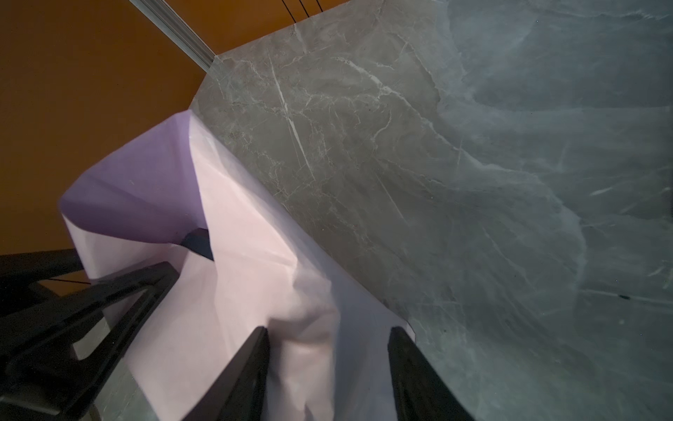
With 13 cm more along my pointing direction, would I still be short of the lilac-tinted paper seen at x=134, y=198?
Nope.
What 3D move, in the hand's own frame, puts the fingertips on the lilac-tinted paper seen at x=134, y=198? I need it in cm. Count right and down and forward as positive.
-10.6, -3.1, 5.7
